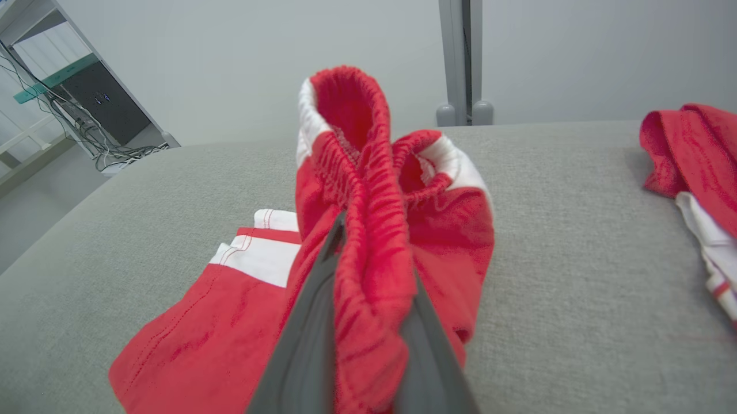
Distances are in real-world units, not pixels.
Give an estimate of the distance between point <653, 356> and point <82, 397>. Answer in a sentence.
The actual distance between point <653, 356> and point <82, 397> is close to 360 mm.
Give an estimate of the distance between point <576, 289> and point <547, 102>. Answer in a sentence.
The actual distance between point <576, 289> and point <547, 102> is close to 487 mm.
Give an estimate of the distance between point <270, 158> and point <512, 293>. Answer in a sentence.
The actual distance between point <270, 158> and point <512, 293> is close to 321 mm.
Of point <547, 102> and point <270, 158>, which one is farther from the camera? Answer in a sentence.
For point <270, 158> versus point <547, 102>, the deeper object is point <547, 102>.
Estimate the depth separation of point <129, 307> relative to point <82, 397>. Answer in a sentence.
Behind point <82, 397>, at a greater camera distance, sits point <129, 307>, by 47 mm.
